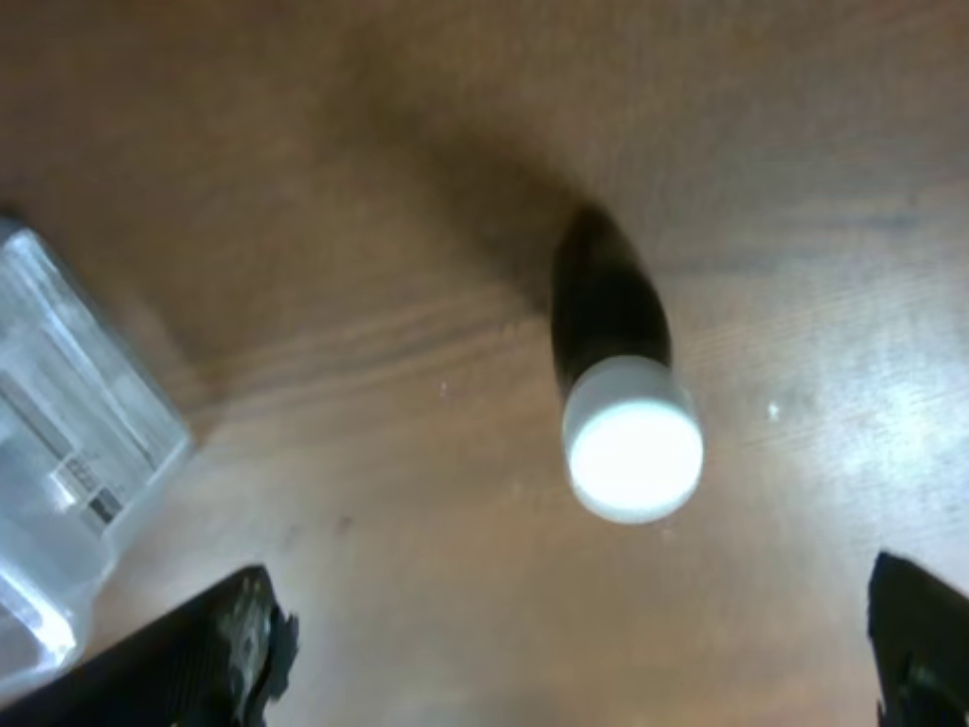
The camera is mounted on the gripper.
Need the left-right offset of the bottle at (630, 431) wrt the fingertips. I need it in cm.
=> About 1.7 cm right, I think.
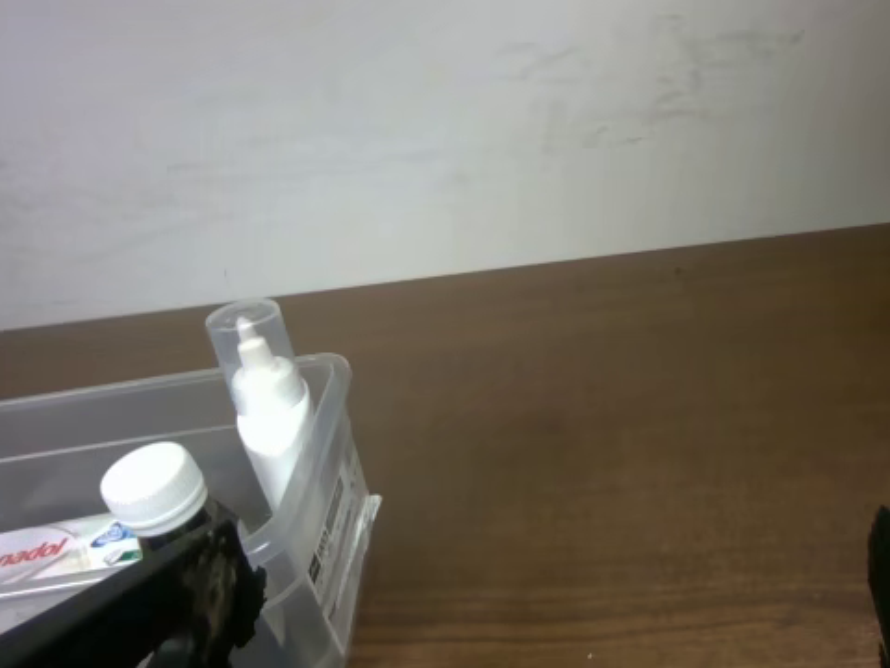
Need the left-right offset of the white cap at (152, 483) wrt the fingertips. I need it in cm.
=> About 13.7 cm left, I think.
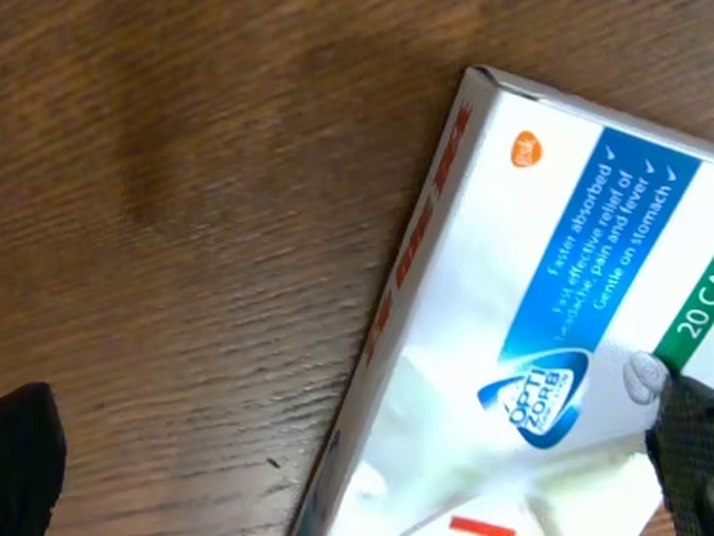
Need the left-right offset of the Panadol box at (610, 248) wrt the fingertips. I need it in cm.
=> About 3.6 cm right, I think.
